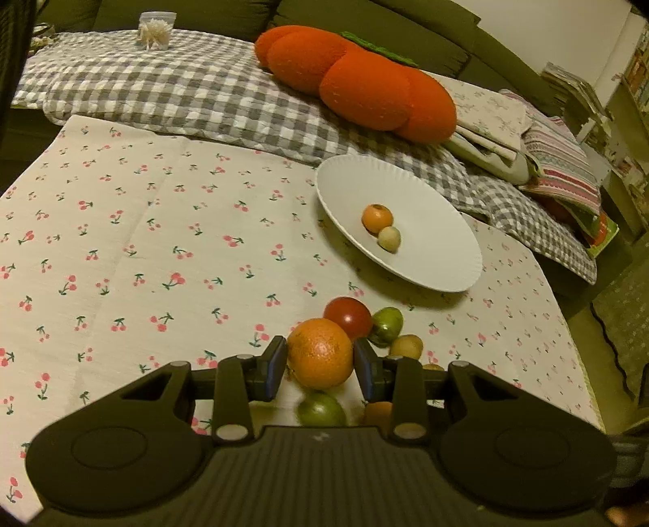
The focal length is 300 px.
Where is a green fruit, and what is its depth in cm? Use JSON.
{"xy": [388, 319], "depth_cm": 23.5}
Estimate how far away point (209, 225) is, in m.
0.254
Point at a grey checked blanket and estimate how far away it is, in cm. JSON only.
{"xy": [208, 88], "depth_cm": 31.9}
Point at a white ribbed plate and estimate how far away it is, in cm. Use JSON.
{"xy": [438, 255], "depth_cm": 33.4}
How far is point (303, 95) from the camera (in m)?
0.381
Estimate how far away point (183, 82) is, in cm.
30.7
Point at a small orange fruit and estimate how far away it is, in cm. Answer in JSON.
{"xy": [377, 216], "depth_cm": 31.2}
